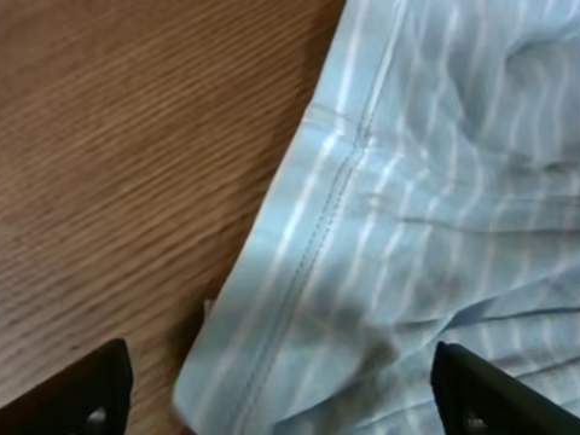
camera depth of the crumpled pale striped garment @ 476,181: 5.5in.
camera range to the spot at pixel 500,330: 5.3in.
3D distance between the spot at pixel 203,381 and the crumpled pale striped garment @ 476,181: 4.4in.
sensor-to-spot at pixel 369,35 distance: 5.4in.
